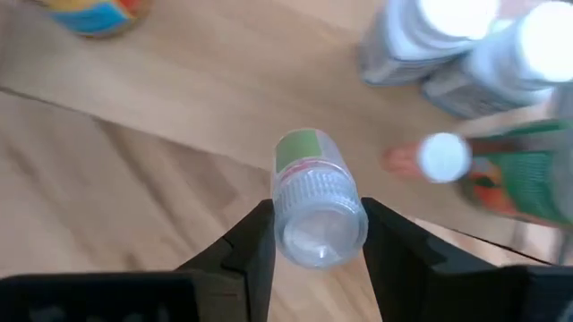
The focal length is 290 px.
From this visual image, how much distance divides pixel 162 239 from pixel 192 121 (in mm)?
202

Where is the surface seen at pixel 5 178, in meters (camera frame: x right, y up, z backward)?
(-0.336, -0.020, -0.339)

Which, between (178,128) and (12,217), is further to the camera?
(12,217)

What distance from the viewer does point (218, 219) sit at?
352 mm

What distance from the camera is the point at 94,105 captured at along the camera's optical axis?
0.674 feet

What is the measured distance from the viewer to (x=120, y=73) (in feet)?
0.68

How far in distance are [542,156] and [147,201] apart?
365 mm

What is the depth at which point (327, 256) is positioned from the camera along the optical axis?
0.313 ft

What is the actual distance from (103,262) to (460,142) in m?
0.39

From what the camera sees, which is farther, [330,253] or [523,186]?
[523,186]

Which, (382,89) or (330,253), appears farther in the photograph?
(382,89)

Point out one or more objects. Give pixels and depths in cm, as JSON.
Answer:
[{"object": "small white-capped bottle", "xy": [311, 205], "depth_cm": 8.8}]

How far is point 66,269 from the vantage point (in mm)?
340

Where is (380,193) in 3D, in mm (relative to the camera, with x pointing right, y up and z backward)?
(66, -24, -219)

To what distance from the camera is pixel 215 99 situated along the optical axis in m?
0.21

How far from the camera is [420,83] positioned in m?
0.22

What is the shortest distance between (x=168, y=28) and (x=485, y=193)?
0.802ft

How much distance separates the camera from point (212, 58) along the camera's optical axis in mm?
211
